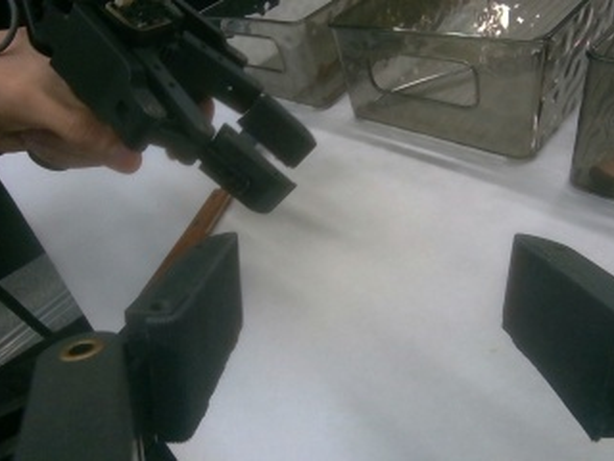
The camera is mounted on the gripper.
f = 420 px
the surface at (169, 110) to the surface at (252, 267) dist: 4 in
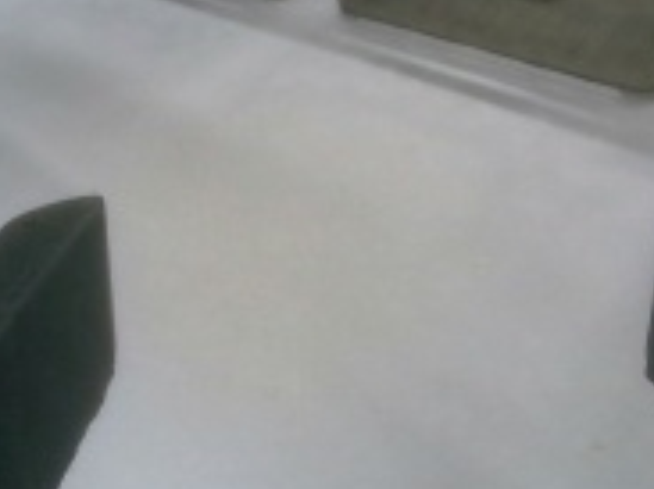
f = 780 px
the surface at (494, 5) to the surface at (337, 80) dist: 3 in
